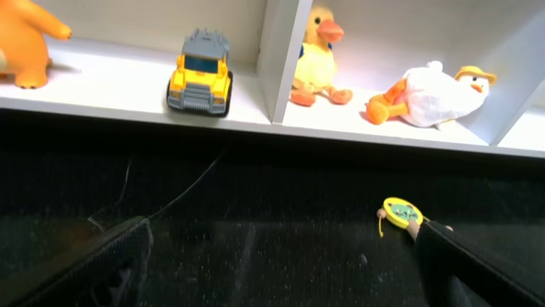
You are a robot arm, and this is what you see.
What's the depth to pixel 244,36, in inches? Around 17.3 in.
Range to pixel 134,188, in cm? Approximately 31.0 cm.
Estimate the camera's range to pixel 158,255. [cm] Roughly 25.2 cm.
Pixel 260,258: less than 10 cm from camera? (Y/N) N
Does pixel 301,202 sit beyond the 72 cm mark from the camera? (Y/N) N
